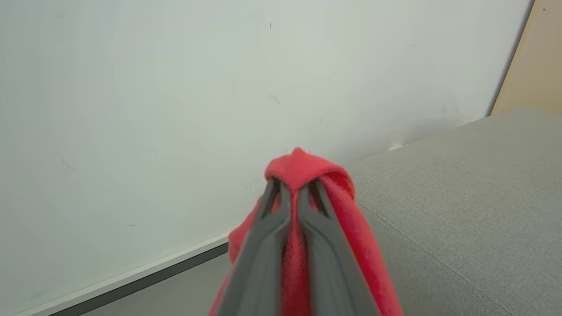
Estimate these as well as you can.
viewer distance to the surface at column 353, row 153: 97.5 cm
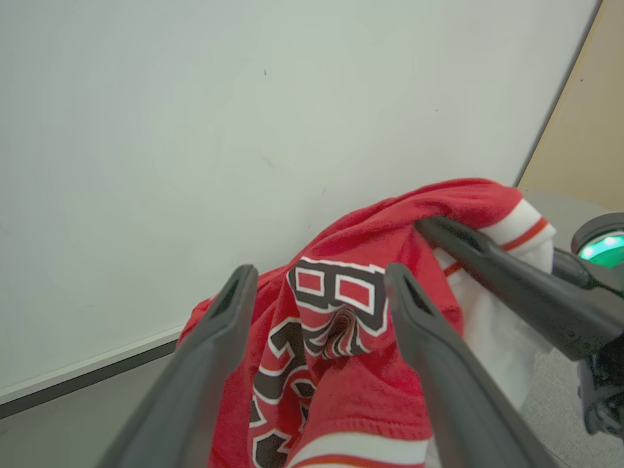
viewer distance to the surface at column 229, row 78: 54.6 cm
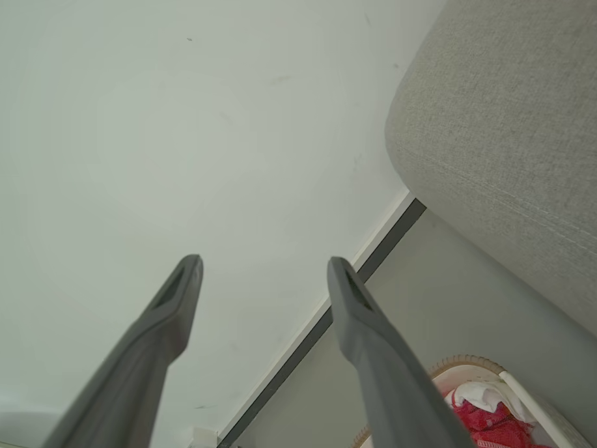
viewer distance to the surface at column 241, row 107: 59.8 cm
